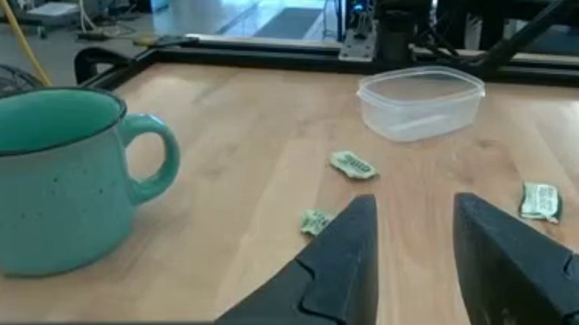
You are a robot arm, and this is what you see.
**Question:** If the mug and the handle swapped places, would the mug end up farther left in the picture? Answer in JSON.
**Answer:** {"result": "no"}

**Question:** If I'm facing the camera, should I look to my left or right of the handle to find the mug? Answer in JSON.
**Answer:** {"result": "right"}

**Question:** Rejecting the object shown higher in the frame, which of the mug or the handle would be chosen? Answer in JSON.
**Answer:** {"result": "the mug"}

